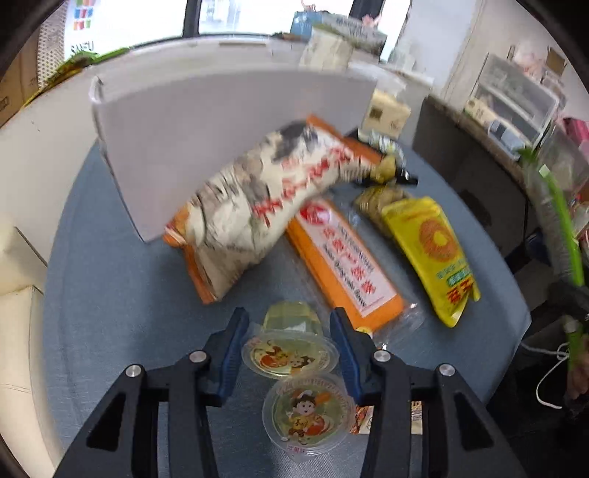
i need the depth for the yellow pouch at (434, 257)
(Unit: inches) 7.1 in
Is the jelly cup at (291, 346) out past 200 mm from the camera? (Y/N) N
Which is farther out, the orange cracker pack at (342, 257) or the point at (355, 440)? the orange cracker pack at (342, 257)
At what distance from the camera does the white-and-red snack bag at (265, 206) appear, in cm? 14.9 cm
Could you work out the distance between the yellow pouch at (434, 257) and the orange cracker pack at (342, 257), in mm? 93 mm
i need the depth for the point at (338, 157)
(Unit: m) 0.156 m
